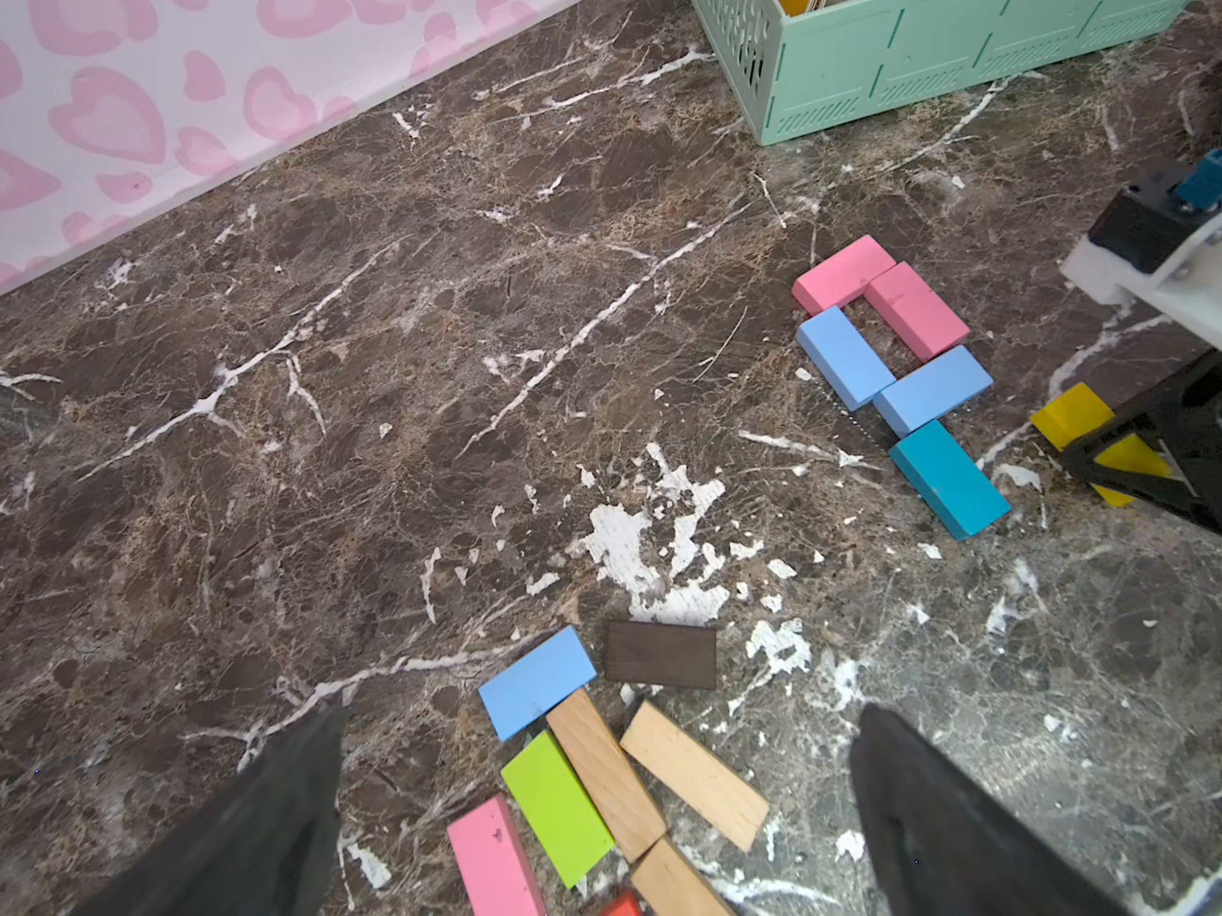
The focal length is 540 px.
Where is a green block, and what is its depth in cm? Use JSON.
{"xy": [562, 817], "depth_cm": 27.0}
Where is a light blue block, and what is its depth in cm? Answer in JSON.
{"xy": [841, 352], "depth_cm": 34.4}
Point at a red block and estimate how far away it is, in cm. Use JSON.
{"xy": [899, 295], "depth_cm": 35.3}
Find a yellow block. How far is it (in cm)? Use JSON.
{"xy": [1076, 412], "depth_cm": 30.8}
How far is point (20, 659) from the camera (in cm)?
34.6
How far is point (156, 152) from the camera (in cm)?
47.2
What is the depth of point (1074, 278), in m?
0.252
